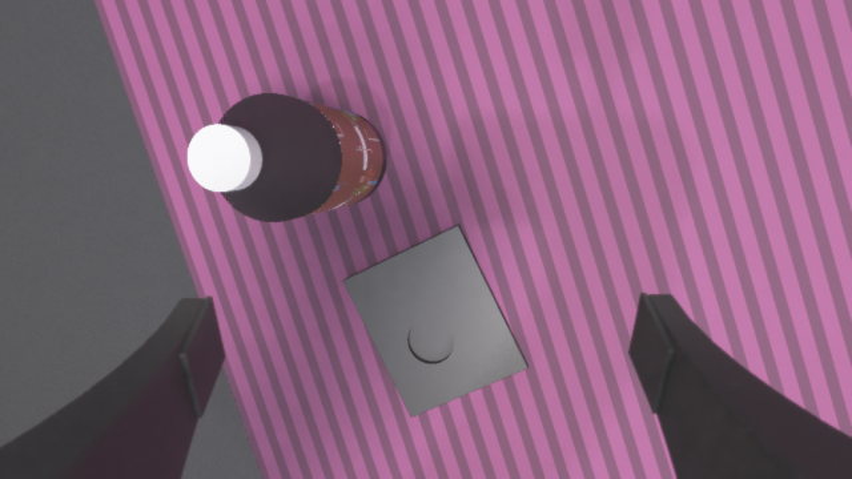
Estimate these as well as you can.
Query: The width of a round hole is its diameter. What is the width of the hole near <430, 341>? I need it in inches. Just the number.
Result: 1.4
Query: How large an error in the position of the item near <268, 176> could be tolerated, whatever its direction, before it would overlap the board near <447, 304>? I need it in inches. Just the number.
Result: 1.8
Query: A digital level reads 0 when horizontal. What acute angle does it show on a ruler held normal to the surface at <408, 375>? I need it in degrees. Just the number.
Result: 90
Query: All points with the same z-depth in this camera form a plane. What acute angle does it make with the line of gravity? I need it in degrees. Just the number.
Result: 78
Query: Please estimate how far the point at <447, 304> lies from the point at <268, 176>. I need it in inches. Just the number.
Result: 7.8
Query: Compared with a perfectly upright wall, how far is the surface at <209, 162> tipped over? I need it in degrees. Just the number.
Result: 90
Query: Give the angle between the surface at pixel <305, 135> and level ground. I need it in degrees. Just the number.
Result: 60
